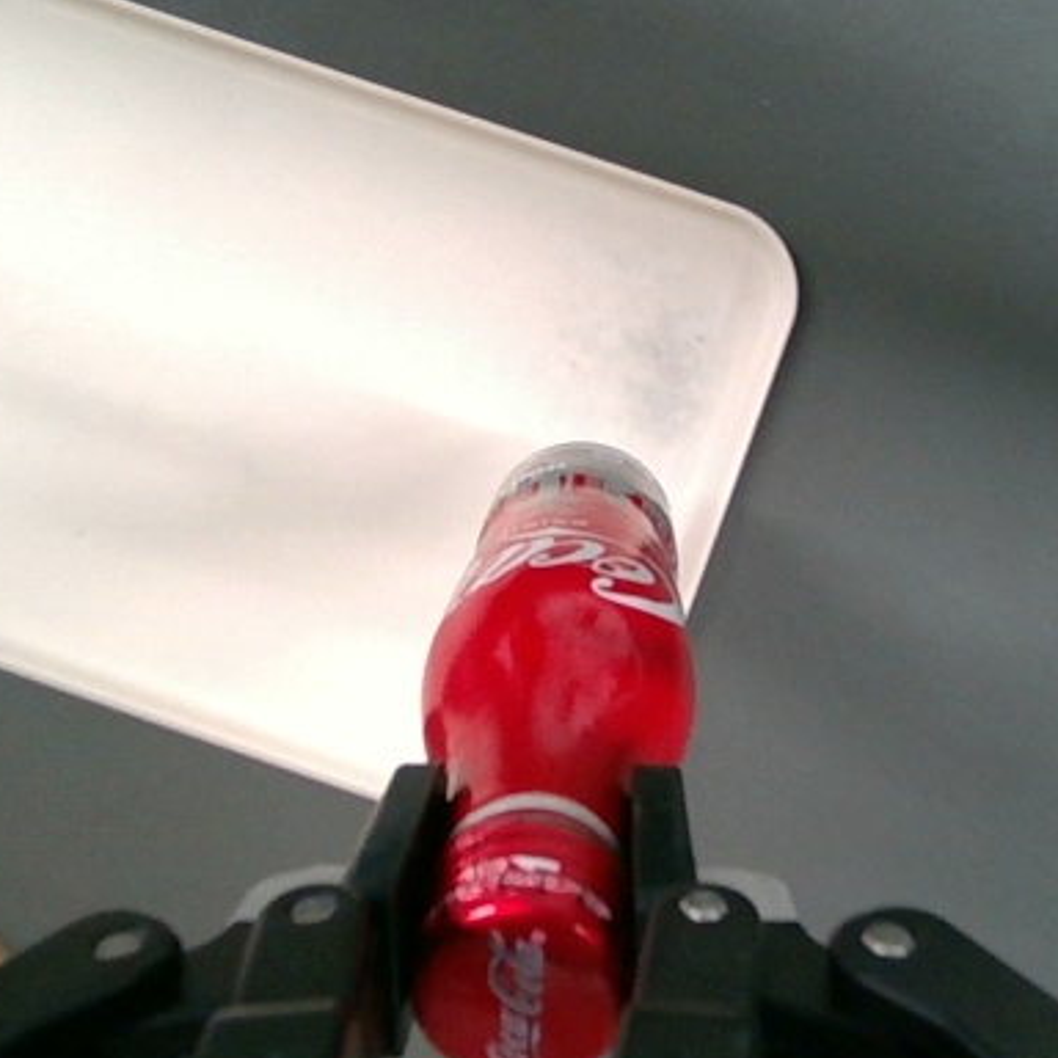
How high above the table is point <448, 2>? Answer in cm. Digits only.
0.0
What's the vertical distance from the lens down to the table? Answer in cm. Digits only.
41.9
